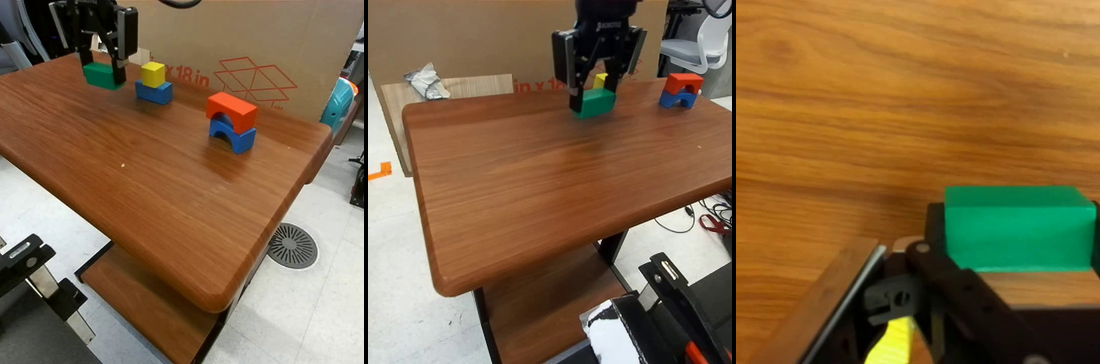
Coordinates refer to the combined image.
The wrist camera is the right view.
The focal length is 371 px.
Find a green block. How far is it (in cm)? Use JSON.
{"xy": [1018, 236], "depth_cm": 14.6}
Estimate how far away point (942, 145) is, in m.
0.196
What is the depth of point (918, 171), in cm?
20.0
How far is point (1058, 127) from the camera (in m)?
0.193
